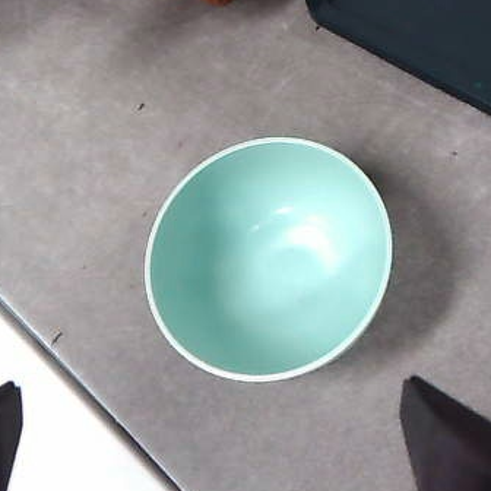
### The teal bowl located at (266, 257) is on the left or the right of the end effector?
Right for the teal bowl.

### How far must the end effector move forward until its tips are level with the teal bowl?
Around 0.230 m forward.

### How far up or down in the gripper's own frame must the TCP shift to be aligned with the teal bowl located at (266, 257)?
Move the gripper 0.067 m down.

